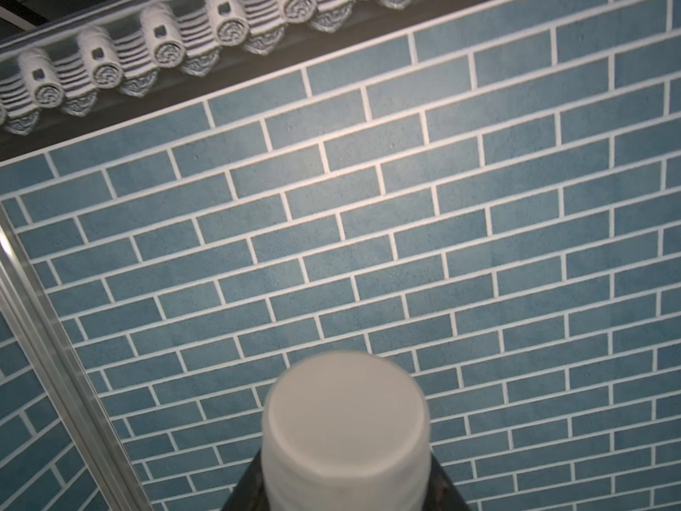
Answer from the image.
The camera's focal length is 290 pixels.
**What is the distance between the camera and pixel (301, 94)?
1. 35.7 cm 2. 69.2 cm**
1

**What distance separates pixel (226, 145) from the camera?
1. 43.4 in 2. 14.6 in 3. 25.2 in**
2

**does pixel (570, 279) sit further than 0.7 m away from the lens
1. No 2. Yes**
1

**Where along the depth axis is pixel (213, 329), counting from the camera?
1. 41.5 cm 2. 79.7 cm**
1

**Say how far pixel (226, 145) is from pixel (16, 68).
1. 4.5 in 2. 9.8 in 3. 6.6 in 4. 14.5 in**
2

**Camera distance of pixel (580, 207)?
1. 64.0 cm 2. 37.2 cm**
2

